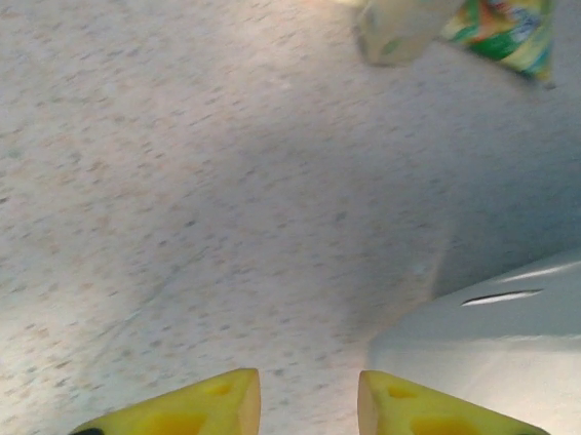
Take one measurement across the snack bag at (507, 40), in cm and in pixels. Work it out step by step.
True size ≈ 9.2 cm
Endpoints: (445, 39), (551, 42)
Apparent size = sqrt((551 - 445)^2 + (42 - 39)^2) = 106 px
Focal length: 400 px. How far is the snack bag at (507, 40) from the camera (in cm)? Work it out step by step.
Distance from the camera = focal length * true size / apparent size = 400 * 9.2 / 106 = 34.7 cm
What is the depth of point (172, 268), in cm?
21.7
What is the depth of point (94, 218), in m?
0.21
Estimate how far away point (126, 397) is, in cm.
19.4
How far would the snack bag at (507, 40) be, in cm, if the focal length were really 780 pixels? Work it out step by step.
Distance from the camera = focal length * true size / apparent size = 780 * 9.2 / 106 = 67.7 cm
